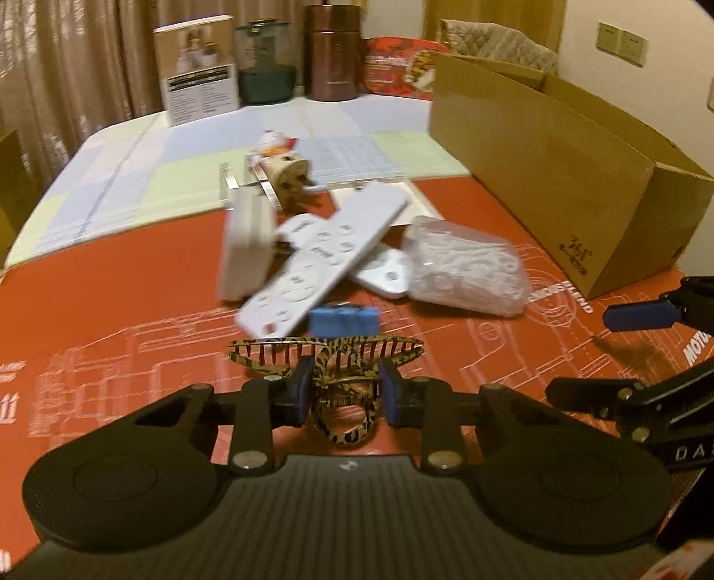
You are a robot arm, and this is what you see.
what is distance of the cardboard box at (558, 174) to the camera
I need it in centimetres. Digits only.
22.8
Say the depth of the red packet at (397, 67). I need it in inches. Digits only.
21.8
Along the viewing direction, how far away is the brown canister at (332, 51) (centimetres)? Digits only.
48.6
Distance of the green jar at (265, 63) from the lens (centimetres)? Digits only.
47.8
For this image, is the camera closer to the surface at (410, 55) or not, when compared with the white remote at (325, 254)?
nope
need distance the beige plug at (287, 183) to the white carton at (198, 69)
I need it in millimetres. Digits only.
368
